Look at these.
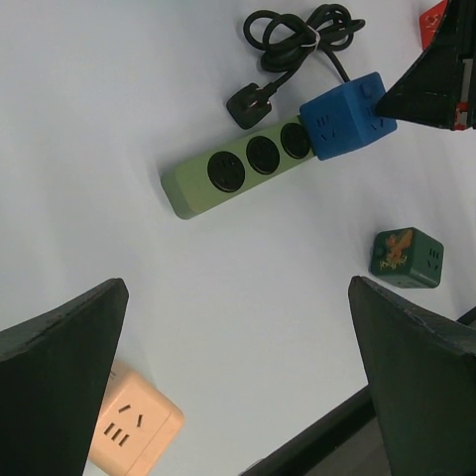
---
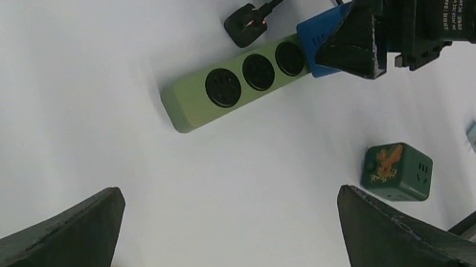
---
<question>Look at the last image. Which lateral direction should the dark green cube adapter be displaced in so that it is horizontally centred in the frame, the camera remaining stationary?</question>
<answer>left</answer>
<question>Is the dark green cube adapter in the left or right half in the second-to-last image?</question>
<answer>right</answer>
